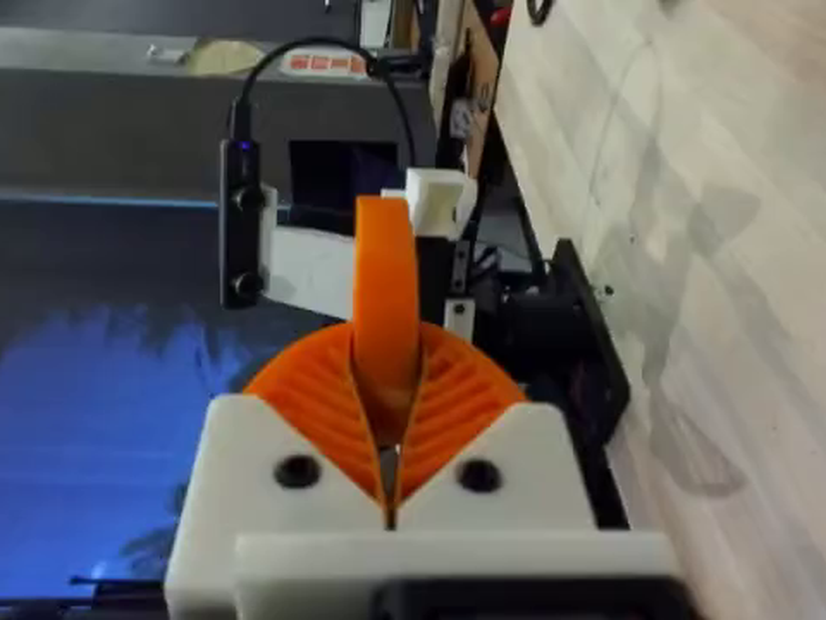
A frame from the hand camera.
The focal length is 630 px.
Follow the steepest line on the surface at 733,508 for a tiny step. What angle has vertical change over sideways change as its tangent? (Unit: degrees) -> 0 deg
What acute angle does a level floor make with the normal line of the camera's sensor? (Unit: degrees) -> 6 deg
